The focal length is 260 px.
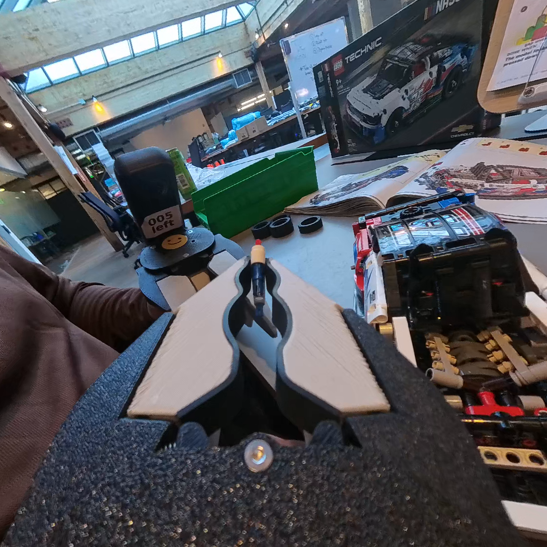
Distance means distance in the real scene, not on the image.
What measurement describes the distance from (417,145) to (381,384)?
772 mm

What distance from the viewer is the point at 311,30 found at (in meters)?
3.01

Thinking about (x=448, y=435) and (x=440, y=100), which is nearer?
(x=448, y=435)

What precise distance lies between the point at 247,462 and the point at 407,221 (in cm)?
24.1

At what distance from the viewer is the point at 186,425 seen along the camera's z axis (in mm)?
57

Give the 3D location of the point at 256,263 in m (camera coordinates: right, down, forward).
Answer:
(-0.009, -0.004, 0.132)

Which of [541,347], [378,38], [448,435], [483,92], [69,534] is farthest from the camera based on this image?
[378,38]

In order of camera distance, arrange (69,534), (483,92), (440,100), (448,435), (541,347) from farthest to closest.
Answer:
(440,100) → (483,92) → (541,347) → (448,435) → (69,534)

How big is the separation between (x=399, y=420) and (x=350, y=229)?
39.1cm

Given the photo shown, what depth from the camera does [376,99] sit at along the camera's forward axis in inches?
28.28

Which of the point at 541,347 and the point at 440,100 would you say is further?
the point at 440,100

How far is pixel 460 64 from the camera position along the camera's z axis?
1.768 feet

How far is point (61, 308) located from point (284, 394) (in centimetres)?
38.1

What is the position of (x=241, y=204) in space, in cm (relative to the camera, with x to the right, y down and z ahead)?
(-7.2, -14.7, 58.4)

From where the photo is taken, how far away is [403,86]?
648mm

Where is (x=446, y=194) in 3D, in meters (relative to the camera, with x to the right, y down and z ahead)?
(0.187, -0.084, 0.303)

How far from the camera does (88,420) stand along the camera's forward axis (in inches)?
2.25

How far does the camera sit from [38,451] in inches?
6.02

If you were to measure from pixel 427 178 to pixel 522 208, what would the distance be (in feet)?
0.38

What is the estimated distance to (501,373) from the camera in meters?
0.14

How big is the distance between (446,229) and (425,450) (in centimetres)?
18.4

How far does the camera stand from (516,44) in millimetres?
444
